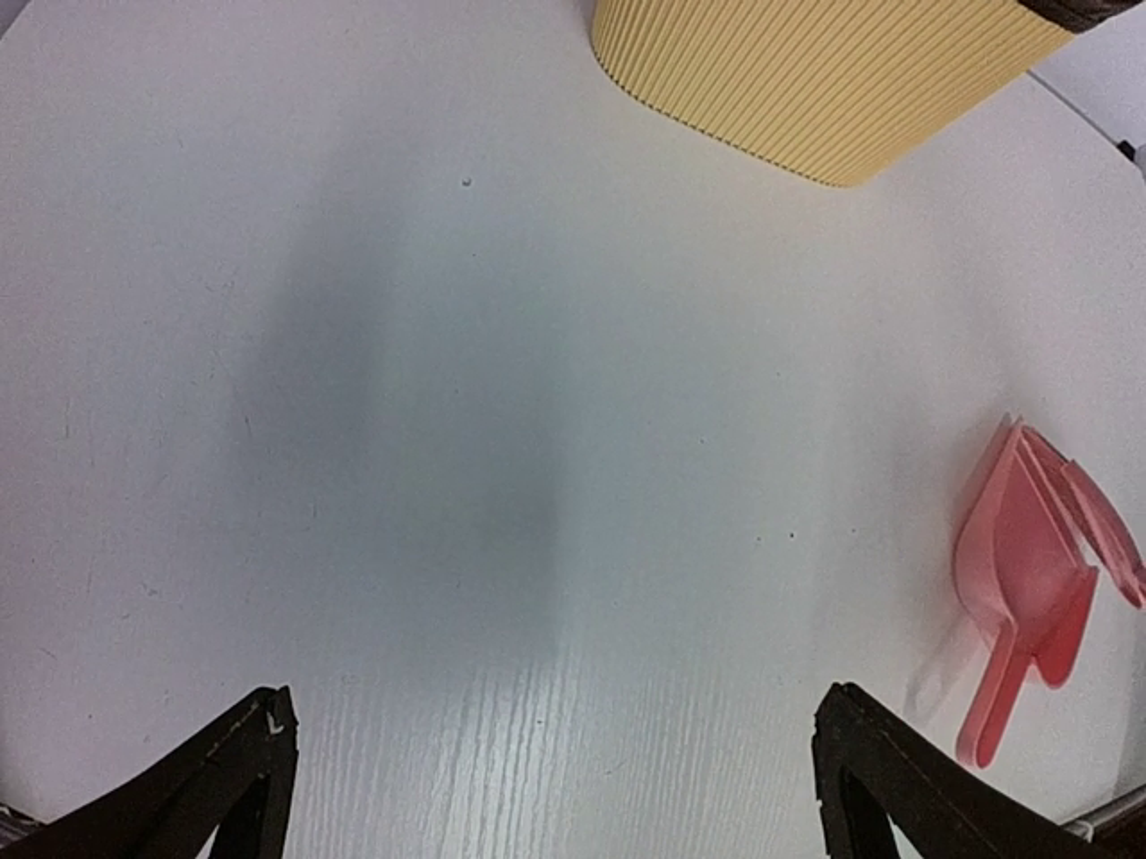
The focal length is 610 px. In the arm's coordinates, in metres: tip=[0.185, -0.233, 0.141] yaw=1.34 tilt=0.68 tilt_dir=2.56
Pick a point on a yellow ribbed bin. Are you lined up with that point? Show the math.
Yellow ribbed bin: pixel (826, 88)
Where the gripper would land if lowered straight down: (459, 621)
Offset right in the image ≈ 0.149 m
Offset up in the image ≈ 0.232 m
Image right, in the arm's axes = (cos(yaw), sin(yaw)) = (cos(1.34), sin(1.34)) = (0.229, 0.973)
Image up, in the arm's axes = (-sin(yaw), cos(yaw)) = (-0.973, 0.229)
Move = offset right × image right + offset up × image up = 0.149 × (0.229, 0.973) + 0.232 × (-0.973, 0.229) = (-0.192, 0.198) m
New position = tip + move = (0.185, -0.233) + (-0.192, 0.198) = (-0.007, -0.035) m
Length of the move = √((-0.192)² + 0.198²) = 0.276 m
Lined up (within 0.02 m)? 0.276 ≥ 0.02, so no
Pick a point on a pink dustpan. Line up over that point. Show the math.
Pink dustpan: pixel (1025, 577)
Where the gripper would land if lowered straight down: (459, 621)
Offset right in the image ≈ 0.338 m
Offset up in the image ≈ -0.006 m (measured parallel to the ground, though from here the point appears above the landing spot)
Image right, in the arm's axes = (cos(yaw), sin(yaw)) = (cos(1.34), sin(1.34)) = (0.229, 0.973)
Image up, in the arm's axes = (-sin(yaw), cos(yaw)) = (-0.973, 0.229)
Move = offset right × image right + offset up × image up = 0.338 × (0.229, 0.973) + (-0.006) × (-0.973, 0.229) = (0.083, 0.328) m
New position = tip + move = (0.185, -0.233) + (0.083, 0.328) = (0.268, 0.095) m
Length of the move = √(0.083² + 0.328²) = 0.338 m
Already lined up (within 0.02 m)? 0.338 ≥ 0.02, so no
